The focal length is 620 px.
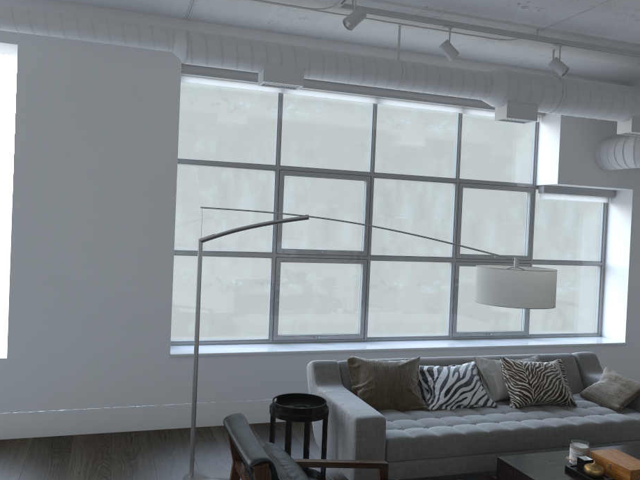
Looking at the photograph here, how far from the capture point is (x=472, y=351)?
5778mm

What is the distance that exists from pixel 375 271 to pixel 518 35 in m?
18.0

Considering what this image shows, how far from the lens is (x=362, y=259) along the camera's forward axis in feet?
18.8

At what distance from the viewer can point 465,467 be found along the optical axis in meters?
3.89

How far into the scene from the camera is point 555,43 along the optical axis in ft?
15.7

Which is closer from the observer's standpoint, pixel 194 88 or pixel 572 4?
pixel 572 4

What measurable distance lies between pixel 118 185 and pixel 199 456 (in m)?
2.08

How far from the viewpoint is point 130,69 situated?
4710 mm

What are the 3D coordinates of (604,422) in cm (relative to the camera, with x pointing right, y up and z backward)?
(194, -124, -424)

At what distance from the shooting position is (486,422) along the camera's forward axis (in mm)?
4121

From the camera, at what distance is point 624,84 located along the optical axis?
20.5 ft

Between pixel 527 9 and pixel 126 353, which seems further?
pixel 126 353

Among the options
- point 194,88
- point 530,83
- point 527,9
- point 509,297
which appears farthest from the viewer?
point 194,88

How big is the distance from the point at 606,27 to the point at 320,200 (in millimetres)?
17447

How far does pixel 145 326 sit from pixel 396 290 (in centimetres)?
1865

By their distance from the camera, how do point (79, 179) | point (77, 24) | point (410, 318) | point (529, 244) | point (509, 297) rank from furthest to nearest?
point (410, 318) → point (529, 244) → point (79, 179) → point (77, 24) → point (509, 297)

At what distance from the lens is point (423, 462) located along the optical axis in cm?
379

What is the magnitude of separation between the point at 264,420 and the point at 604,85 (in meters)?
4.04

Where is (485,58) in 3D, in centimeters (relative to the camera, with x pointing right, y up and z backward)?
(149, 164, -557)

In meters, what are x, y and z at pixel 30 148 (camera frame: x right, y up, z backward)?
(-2.12, 0.67, -4.51)

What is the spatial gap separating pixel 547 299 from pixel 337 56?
233cm

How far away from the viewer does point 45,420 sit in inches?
181

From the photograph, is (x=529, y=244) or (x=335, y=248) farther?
(x=335, y=248)
